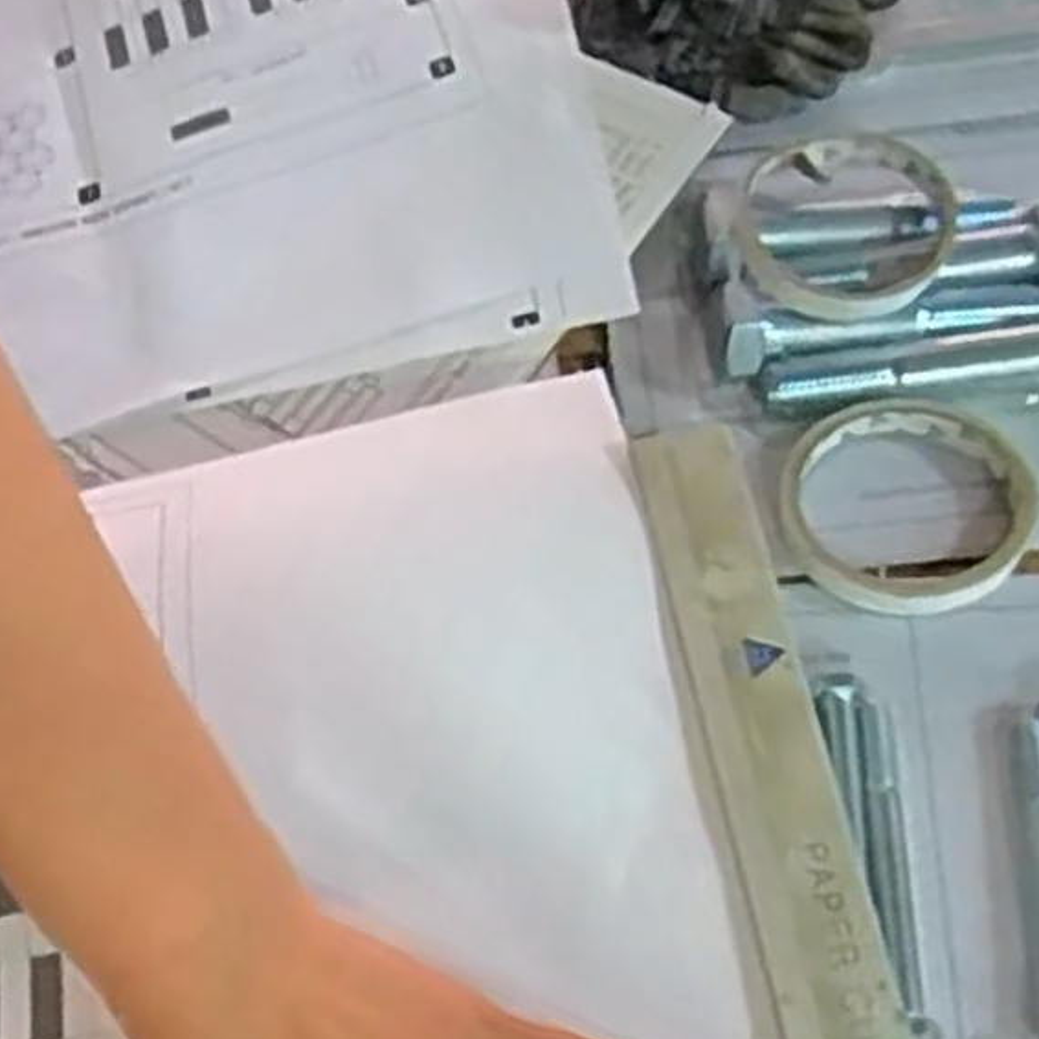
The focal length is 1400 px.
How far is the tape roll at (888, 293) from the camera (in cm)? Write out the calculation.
Edge pixels: (727, 228), (956, 228)
Actual span ≈ 8.9 cm
Span in pixels = 956 − 727 = 229 px
Distance from the camera = focal length × actual span ÷ span in pixels = 1400 × 8.9 ÷ 229 = 54.4 cm
